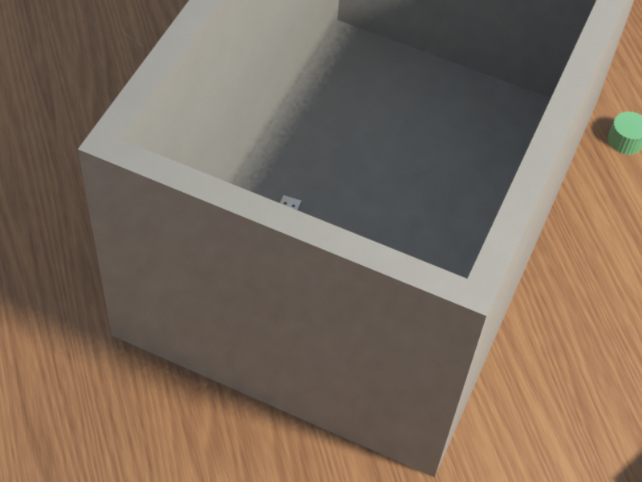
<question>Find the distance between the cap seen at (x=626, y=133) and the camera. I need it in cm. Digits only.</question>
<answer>77.8</answer>
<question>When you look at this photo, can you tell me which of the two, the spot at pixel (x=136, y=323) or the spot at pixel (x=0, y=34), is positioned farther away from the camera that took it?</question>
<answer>spot at pixel (x=0, y=34)</answer>
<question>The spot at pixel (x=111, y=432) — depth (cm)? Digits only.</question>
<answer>65.9</answer>
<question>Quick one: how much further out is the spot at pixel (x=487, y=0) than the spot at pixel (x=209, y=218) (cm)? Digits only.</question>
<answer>21.8</answer>
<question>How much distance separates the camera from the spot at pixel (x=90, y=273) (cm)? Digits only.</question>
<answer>71.6</answer>
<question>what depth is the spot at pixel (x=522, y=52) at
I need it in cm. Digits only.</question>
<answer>78.9</answer>
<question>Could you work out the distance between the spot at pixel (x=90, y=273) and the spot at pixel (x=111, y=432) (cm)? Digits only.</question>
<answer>10.5</answer>
